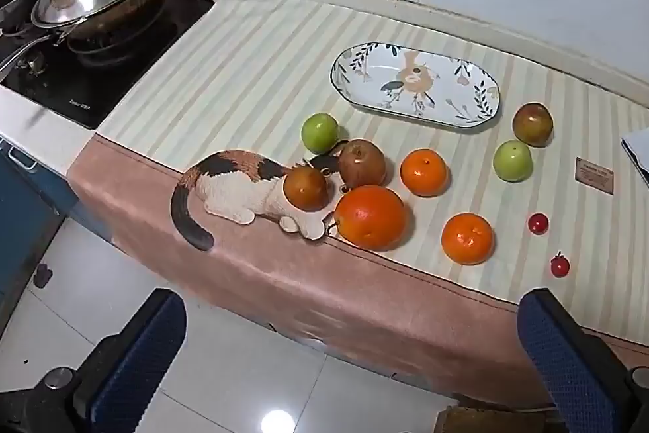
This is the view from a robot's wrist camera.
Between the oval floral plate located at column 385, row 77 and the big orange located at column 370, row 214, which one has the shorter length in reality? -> The big orange
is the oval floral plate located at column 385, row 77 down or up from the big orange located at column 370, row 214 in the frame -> Up
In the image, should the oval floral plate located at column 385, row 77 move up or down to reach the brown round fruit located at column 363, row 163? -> Down
